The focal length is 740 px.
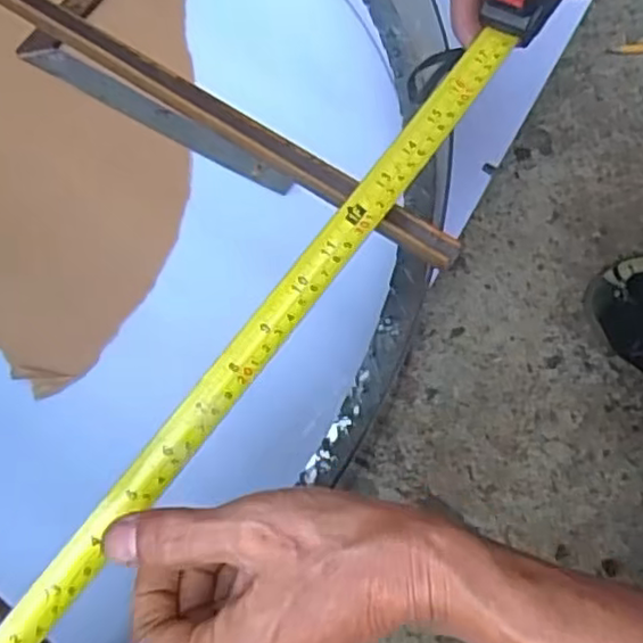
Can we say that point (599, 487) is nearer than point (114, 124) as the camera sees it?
Yes

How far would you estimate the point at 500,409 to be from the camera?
23.01 inches

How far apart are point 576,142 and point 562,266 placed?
127mm

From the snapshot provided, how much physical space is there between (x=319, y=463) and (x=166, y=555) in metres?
0.198

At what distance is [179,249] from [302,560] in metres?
0.386

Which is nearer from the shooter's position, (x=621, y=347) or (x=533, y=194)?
(x=621, y=347)

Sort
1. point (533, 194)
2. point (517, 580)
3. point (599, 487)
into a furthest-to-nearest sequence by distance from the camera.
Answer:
1. point (533, 194)
2. point (599, 487)
3. point (517, 580)

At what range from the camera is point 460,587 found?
11.52 inches

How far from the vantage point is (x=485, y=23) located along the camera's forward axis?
422 mm

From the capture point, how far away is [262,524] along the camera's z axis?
293 mm

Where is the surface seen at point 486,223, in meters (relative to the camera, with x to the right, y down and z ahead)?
(0.144, -0.086, 0.632)

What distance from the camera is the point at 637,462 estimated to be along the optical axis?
56.8cm

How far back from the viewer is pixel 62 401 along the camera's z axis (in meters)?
0.584

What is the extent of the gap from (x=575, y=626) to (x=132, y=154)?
532 millimetres

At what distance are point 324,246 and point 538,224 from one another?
307mm

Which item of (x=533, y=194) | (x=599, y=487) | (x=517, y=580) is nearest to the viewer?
(x=517, y=580)

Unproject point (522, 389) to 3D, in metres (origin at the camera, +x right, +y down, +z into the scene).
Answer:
(0.160, 0.053, 0.589)

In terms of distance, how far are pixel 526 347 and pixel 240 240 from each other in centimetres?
25.5

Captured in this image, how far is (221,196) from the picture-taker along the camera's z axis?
2.104ft

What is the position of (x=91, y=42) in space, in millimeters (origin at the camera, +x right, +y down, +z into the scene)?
(-153, -186, 478)

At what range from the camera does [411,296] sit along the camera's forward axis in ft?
1.735

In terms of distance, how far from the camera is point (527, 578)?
0.965ft
